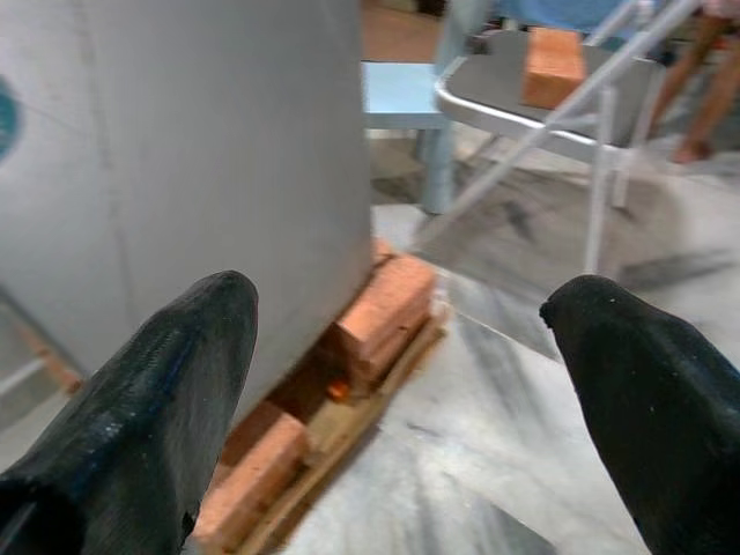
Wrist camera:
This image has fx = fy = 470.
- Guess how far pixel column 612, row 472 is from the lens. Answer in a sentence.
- Relative to the camera, pixel column 612, row 472 sits at a depth of 0.083 metres.
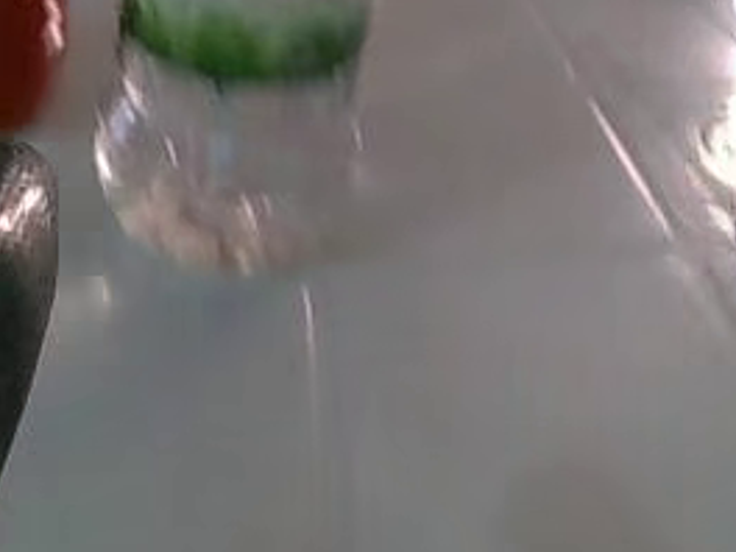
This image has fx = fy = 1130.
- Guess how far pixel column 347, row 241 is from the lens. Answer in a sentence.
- Relative to the camera, pixel column 347, row 241 sits at a depth of 0.296 metres.
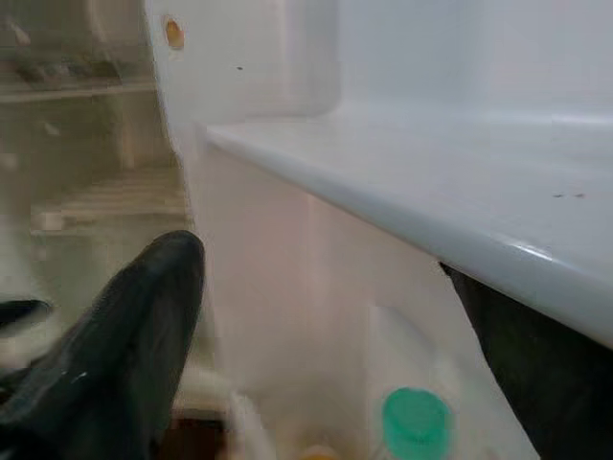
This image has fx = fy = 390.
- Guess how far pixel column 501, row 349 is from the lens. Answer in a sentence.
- Relative to the camera, pixel column 501, row 349 sits at a depth of 0.076 metres.
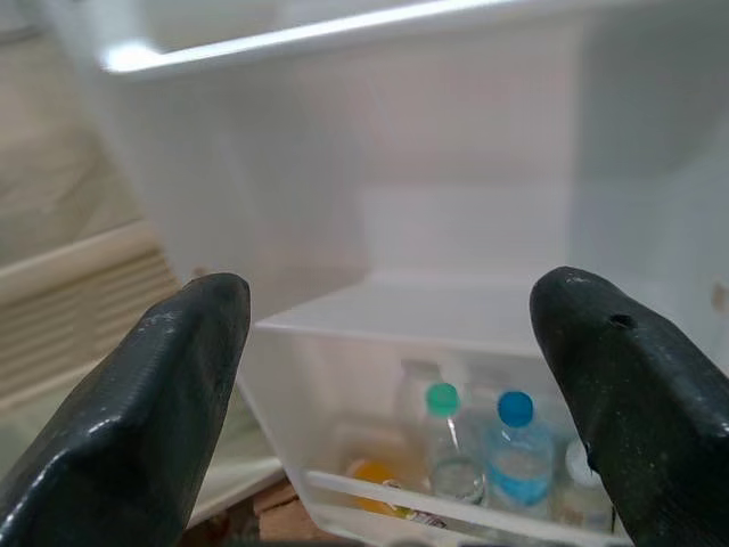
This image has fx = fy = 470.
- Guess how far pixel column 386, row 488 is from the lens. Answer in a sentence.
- Relative to the camera, pixel column 386, row 488 sits at a depth of 0.500 metres.
